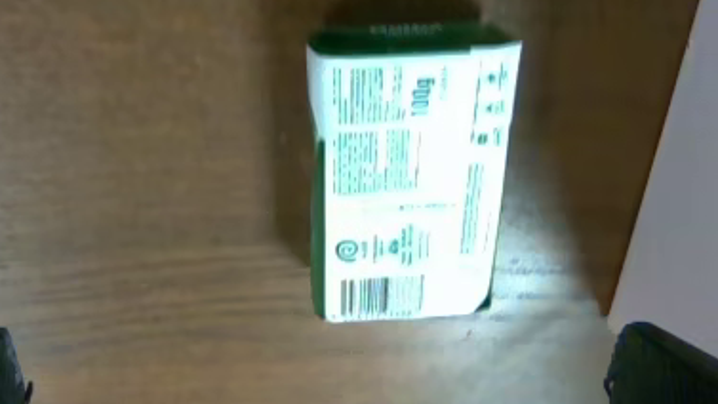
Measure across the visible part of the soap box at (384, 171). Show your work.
Actual span ≈ 5.4 cm
Edge pixels: (315, 173), (503, 170)
Apparent span = √((503 − 315)² + (173 − 170)²) = 188 px
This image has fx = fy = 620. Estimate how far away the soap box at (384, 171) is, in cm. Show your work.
Depth = focal length × actual span ÷ apparent span = 620 × 5.4 ÷ 188 = 17.8 cm
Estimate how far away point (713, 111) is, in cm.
18.8
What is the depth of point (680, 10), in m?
0.195
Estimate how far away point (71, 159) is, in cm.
18.7
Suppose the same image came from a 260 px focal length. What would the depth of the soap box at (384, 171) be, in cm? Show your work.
Depth = focal length × actual span ÷ apparent span = 260 × 5.4 ÷ 188 = 7.5 cm
